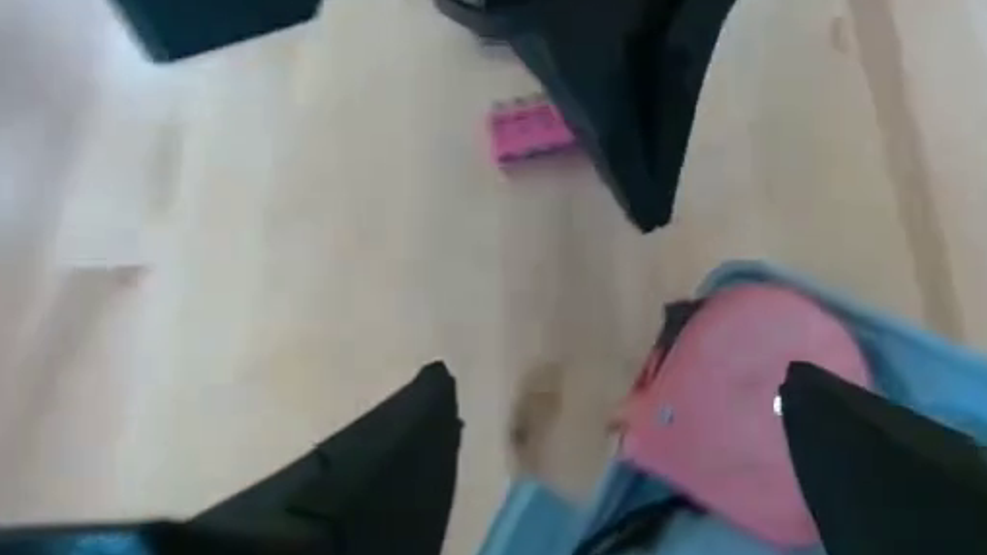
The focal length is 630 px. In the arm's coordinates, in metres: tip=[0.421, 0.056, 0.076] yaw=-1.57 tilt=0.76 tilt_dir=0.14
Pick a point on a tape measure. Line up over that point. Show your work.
Tape measure: pixel (747, 425)
Spot straight below the gripper: (637, 444)
Gap right in the picture ~ 0.027 m
Gap up in the picture ~ 0.004 m
Picture right, in the arm's axes = (cos(yaw), sin(yaw)) = (cos(-1.57), sin(-1.57)) = (0.001, -1.000)
Picture up, in the arm's axes = (-sin(yaw), cos(yaw)) = (1.000, 0.001)
Move = gap right * picture right + gap up * picture up = 0.027 * (0.001, -1.000) + 0.004 * (1.000, 0.001) = (0.004, -0.027) m
Target = tip + move = (0.421, 0.056) + (0.004, -0.027) = (0.425, 0.029) m
Length of the move = sqrt(0.004**2 + (-0.027)**2) = 0.027 m
Lined up before the move (within 0.02 m)? 0.027 >= 0.02, so no
